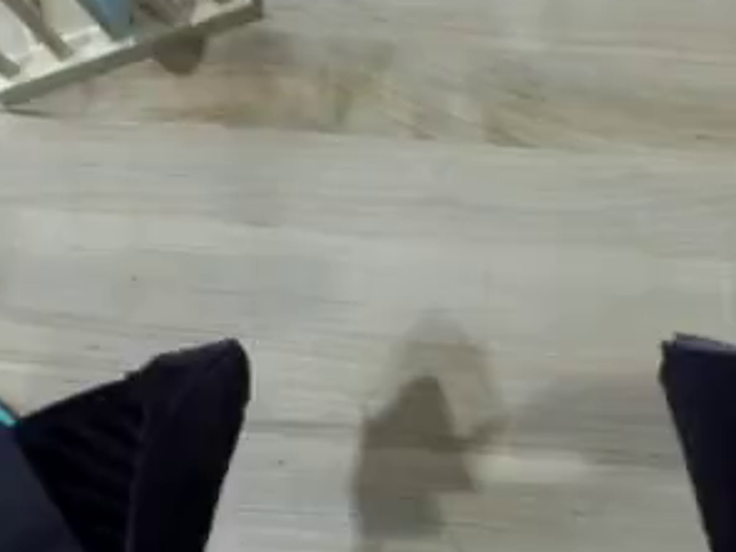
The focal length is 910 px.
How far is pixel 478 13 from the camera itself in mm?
419

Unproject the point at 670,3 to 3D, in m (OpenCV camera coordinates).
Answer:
(0.138, -0.125, 0.409)

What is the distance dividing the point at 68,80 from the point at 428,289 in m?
0.193

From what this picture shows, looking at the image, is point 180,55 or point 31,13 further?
point 180,55

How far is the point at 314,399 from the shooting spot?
15.56 inches

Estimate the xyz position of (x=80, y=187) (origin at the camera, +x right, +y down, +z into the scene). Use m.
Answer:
(-0.129, -0.040, 0.427)

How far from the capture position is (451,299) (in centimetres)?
39.6

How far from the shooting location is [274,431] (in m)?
0.395

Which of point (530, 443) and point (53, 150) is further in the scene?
point (53, 150)

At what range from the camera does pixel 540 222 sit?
0.398 m

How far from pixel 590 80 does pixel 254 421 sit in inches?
8.37

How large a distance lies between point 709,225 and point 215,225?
219 mm

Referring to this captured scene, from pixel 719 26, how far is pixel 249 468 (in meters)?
0.288

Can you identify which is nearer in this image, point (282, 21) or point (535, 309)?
point (535, 309)

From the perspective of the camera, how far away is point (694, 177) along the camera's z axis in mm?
392

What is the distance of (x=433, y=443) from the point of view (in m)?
0.385

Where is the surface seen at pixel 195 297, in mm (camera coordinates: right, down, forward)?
(-76, 10, 411)

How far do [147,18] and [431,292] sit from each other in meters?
0.177

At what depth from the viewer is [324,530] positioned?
0.384 m

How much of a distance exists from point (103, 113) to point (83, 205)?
44 mm

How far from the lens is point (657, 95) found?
401mm
